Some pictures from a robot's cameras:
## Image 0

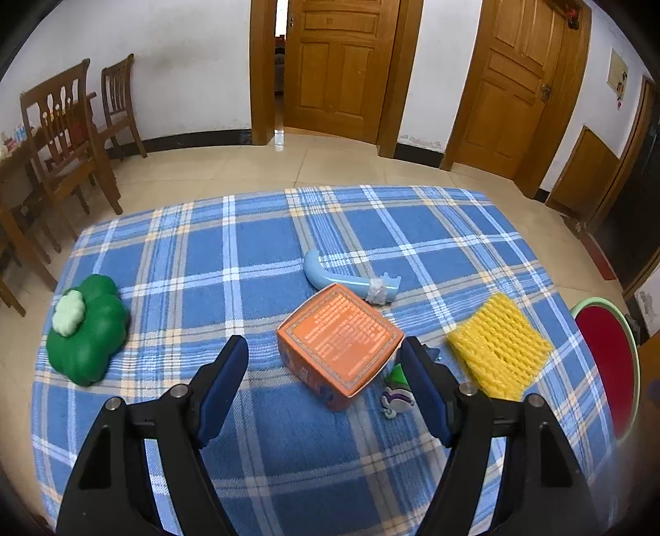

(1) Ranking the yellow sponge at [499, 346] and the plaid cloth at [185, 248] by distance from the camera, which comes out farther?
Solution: The plaid cloth
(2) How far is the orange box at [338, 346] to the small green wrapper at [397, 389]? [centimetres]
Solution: 4.8 cm
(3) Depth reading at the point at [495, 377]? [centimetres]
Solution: 13.0 cm
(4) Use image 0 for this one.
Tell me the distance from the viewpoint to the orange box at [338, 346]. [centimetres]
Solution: 11.4 cm
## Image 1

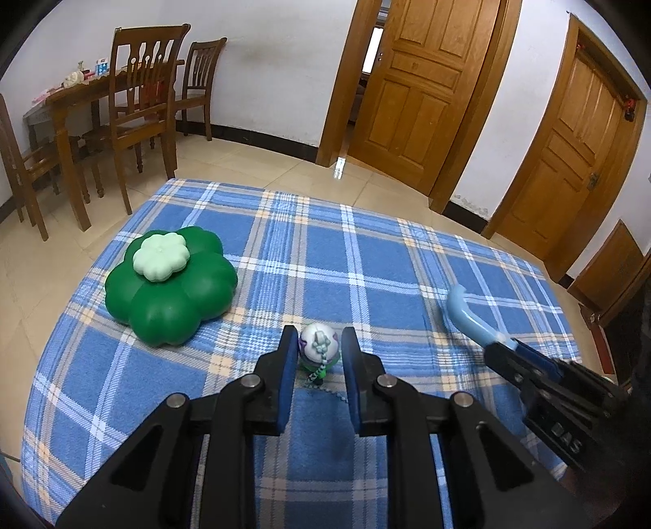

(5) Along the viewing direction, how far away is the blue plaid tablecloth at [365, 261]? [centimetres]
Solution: 21.9 cm
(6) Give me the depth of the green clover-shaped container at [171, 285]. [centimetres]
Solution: 12.8 cm
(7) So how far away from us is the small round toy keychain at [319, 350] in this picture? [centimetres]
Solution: 11.2 cm
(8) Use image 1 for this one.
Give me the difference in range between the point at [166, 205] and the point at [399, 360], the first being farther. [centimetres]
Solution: 6.3 cm
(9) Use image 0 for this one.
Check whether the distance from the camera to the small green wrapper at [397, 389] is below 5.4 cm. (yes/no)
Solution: No
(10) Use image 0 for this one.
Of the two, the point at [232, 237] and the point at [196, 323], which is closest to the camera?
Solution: The point at [196, 323]
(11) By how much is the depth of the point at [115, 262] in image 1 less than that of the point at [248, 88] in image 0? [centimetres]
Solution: 110.9 cm
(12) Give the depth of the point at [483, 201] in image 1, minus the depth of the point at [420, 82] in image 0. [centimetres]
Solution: 30.0 cm
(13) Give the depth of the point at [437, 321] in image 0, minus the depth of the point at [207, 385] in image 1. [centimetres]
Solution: 5.8 cm
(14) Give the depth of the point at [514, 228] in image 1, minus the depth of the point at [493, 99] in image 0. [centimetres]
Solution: 36.9 cm
